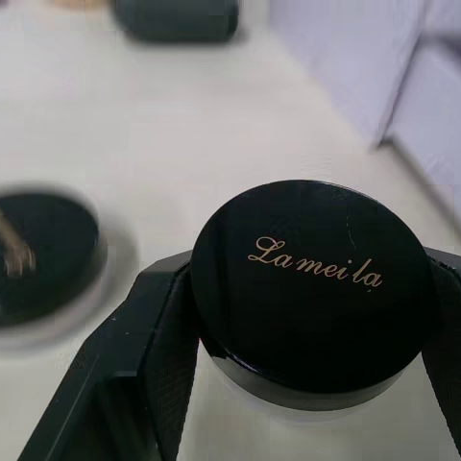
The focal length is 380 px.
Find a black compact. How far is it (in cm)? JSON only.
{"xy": [309, 292], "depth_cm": 7.5}
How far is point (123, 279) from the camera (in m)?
0.144
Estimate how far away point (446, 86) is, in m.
0.170
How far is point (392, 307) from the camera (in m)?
0.074
